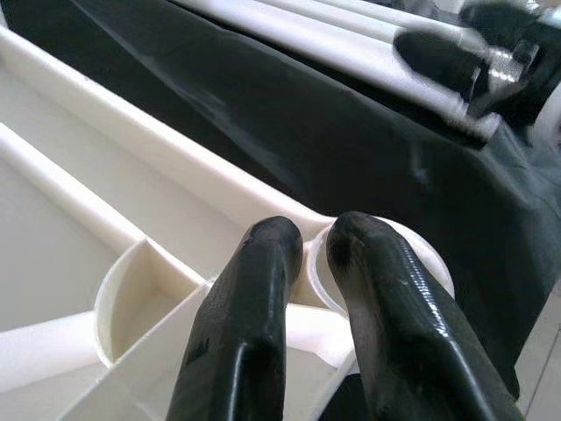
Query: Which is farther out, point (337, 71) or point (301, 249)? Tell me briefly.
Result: Point (337, 71) is the more distant one.
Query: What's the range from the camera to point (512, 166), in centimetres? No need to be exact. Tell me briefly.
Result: Maybe 29 cm.
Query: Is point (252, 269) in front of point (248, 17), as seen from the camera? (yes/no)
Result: yes
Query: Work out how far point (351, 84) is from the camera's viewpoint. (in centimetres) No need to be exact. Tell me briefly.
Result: Point (351, 84) sits about 37 cm away.
